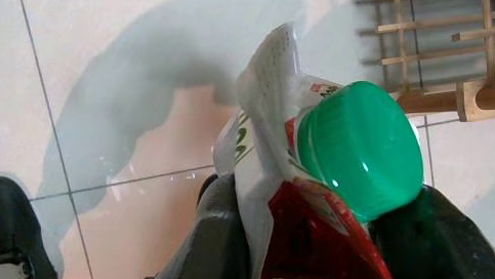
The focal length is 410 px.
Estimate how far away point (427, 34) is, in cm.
64.1
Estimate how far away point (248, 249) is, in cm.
7.7
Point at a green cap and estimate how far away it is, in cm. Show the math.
Location: (357, 141)
Opposite edges: (329, 97), (392, 208)
Apparent size = √((392 - 329)² + (208 - 97)²) = 128 px
Actual size ≈ 2.3 cm
Distance from the camera = focal length · actual size / apparent size = 410 · 2.3 / 128 = 7.4 cm
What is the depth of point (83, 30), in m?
0.59
